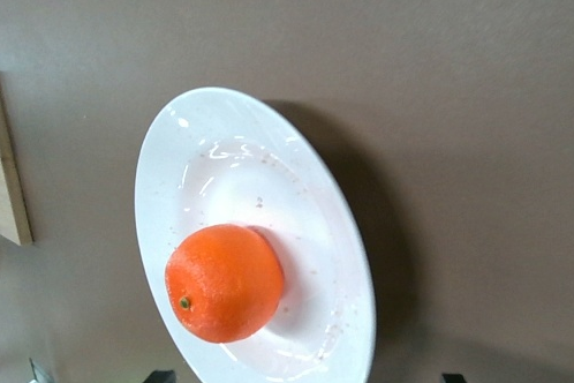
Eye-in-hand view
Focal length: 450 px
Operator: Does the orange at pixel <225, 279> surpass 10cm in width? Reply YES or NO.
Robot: NO
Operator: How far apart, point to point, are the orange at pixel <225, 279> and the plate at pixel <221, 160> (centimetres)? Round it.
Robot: Roughly 8cm
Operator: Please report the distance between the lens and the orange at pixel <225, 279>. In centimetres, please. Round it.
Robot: Roughly 25cm
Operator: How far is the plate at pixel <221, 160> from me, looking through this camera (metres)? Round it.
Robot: Roughly 0.29m
